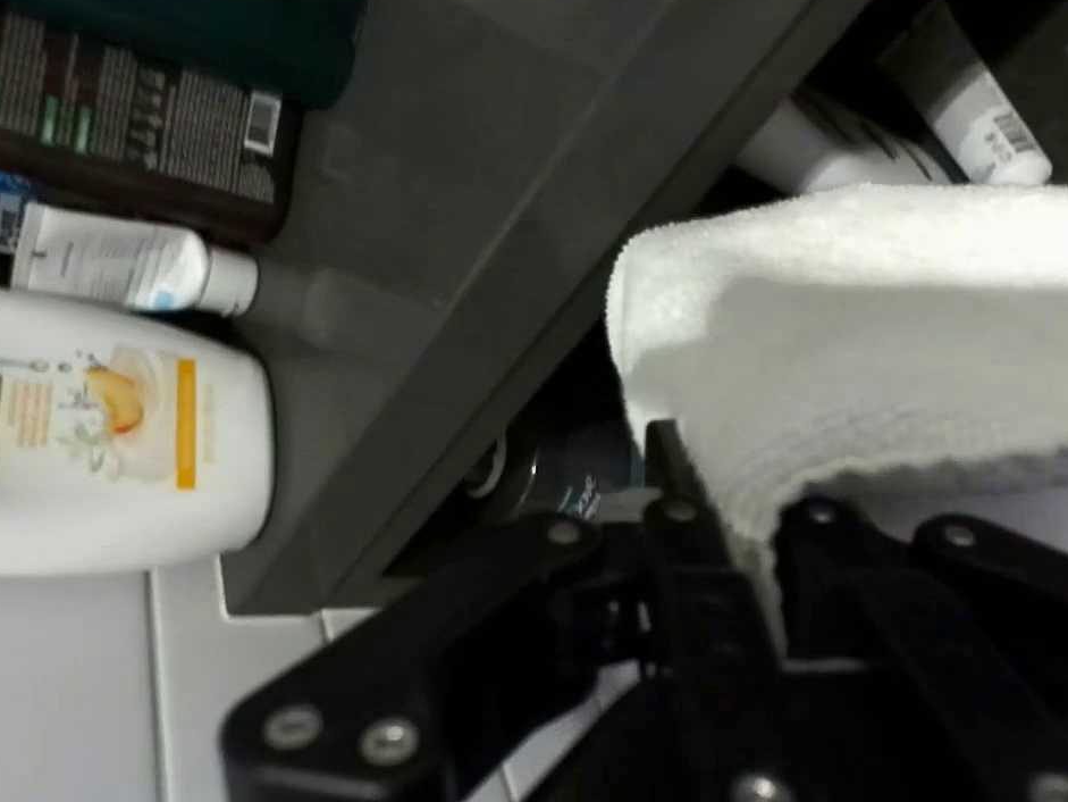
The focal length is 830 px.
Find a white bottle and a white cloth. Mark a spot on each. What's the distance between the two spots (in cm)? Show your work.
White bottle: at (52, 425), depth: about 29.5 cm
White cloth: at (935, 340), depth: about 13.5 cm
Difference in the image plane: about 24.0 cm
Depth difference = 29.5 - 13.5 = 16.0 cm
Distance = sqrt(difference in the image plane^2 + depth difference^2) = sqrt(24.0^2 + 16.0^2) = 28.8 cm
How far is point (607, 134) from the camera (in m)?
0.227
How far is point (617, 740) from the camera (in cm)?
8.6
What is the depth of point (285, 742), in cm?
8.2
